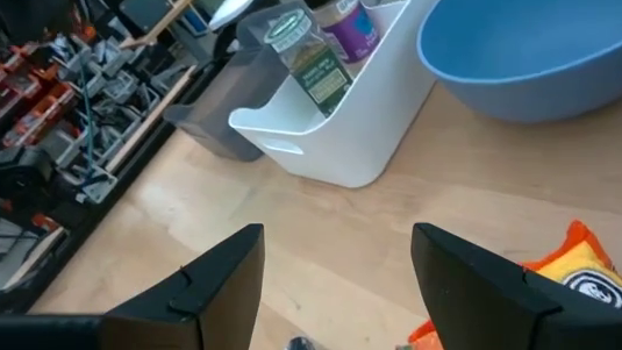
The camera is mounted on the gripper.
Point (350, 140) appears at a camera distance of 0.279 m.
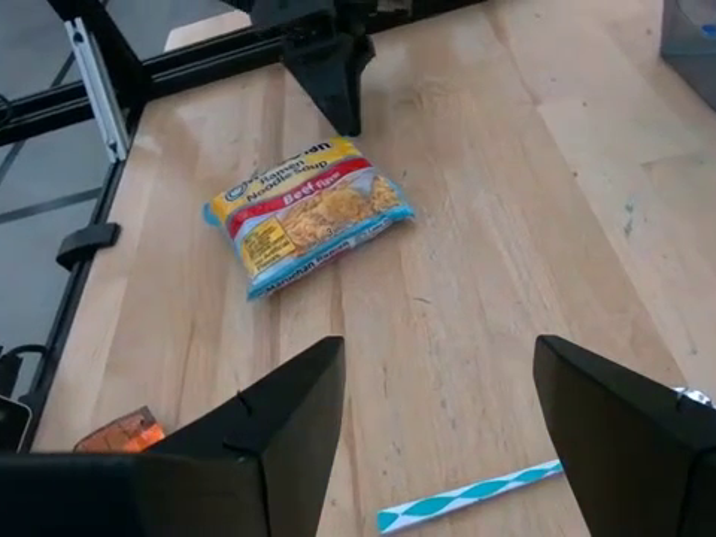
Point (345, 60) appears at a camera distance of 0.404 m.
